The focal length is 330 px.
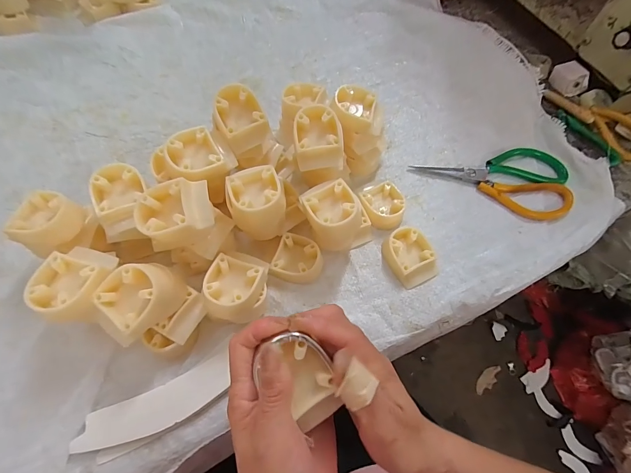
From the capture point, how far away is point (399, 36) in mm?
525

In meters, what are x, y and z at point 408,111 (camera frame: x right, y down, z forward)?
(0.132, -0.179, 0.466)

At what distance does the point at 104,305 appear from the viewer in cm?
25.9

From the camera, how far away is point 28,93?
0.46 meters

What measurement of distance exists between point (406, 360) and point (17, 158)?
100.8 cm

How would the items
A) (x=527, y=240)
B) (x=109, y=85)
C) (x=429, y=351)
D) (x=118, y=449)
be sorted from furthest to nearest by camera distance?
(x=429, y=351), (x=109, y=85), (x=527, y=240), (x=118, y=449)

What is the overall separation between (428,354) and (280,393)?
3.102 feet

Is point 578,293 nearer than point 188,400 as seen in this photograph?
No

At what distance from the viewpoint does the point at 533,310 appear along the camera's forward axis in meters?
1.08

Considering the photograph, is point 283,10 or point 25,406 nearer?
point 25,406

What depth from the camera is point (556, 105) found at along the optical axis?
468 millimetres

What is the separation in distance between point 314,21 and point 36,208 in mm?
483

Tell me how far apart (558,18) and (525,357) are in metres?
0.92

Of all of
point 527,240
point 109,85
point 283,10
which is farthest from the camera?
point 283,10

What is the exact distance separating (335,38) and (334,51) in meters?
0.03

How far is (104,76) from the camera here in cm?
47.3

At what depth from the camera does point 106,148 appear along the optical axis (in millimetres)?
417

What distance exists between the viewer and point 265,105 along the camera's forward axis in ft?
1.52

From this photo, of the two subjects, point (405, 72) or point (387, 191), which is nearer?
point (387, 191)

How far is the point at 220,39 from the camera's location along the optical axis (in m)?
0.52

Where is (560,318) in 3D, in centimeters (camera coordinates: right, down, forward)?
(79.3, 26.4, 105.4)

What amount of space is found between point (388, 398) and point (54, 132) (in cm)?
50.4

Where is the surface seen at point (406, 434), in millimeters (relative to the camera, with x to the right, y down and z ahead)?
(55, 121, 199)
